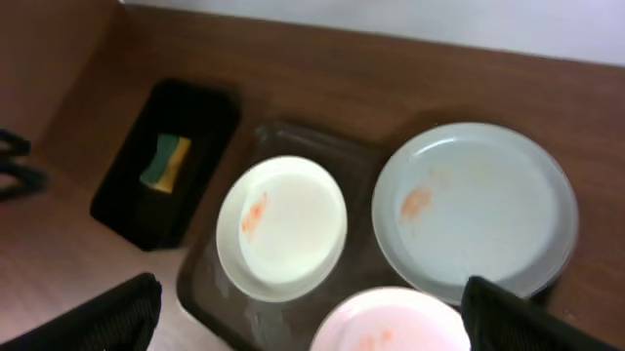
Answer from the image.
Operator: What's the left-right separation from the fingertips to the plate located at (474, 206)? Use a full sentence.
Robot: The off-center distance of the plate located at (474, 206) from the gripper centerline is 18.0 cm to the right.
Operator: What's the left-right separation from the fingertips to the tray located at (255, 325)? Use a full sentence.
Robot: The off-center distance of the tray located at (255, 325) from the gripper centerline is 7.0 cm to the left.
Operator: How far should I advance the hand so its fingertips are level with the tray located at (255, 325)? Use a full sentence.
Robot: To be level with the tray located at (255, 325), the gripper must still advance 21.3 cm.
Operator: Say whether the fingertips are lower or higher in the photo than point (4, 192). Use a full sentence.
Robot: In the photo, the fingertips appear lower than point (4, 192).
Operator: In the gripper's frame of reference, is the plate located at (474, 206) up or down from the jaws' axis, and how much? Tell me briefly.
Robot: It's 10.5 cm down in the gripper's frame.
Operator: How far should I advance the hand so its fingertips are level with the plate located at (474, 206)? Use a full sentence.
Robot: Measured along the approach axis, the fingertips are short of the plate located at (474, 206) by 23.1 cm.
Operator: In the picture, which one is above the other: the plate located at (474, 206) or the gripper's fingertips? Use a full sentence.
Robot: The plate located at (474, 206) appears above the gripper's fingertips in the picture.
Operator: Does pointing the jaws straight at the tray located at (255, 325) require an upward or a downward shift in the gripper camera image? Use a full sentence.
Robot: Pointing the TCP at the tray located at (255, 325) means moving it in the image down.
